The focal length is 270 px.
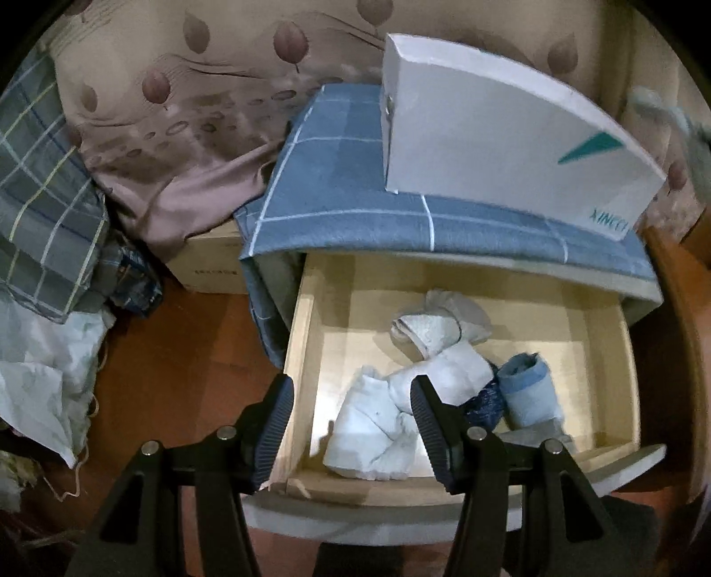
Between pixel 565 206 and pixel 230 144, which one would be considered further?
pixel 230 144

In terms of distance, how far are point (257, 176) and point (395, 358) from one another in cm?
46.9

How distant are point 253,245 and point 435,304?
19.8 cm

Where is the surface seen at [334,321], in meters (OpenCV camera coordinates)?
(-0.019, 0.018, 0.315)

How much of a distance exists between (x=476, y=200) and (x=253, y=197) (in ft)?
1.46

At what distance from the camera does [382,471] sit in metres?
0.20

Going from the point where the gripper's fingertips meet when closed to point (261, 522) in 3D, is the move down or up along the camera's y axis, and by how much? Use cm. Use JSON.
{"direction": "down", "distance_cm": 10.3}

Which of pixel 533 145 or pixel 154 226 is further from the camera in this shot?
pixel 154 226

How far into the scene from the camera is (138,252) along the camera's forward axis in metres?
0.58

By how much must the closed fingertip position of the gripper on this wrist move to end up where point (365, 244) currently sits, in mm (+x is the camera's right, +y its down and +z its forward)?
(10, -76, 52)

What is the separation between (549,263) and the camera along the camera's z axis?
0.602ft

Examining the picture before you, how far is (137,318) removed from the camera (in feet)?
2.19

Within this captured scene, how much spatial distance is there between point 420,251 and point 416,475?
21.9 centimetres

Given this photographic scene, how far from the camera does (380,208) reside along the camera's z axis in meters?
0.20

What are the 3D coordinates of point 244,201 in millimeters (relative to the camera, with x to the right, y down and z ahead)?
(-218, -211, 497)

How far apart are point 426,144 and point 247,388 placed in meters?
0.60

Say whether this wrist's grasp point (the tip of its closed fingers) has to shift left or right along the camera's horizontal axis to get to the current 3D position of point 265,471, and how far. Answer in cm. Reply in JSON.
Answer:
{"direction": "left", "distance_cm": 2.7}

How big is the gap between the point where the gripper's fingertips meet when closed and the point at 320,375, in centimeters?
16.5

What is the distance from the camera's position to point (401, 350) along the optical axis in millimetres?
300

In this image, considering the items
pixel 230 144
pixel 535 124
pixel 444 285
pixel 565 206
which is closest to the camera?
pixel 535 124

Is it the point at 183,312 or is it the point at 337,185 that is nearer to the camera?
the point at 337,185

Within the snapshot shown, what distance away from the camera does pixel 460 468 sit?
65 millimetres

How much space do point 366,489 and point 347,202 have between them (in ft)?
0.72

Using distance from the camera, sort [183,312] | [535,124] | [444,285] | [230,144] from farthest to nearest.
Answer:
[183,312], [230,144], [444,285], [535,124]

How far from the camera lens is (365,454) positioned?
0.695ft

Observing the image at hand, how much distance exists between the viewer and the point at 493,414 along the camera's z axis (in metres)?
0.23

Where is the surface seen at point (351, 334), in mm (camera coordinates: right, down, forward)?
(0, 33, 308)
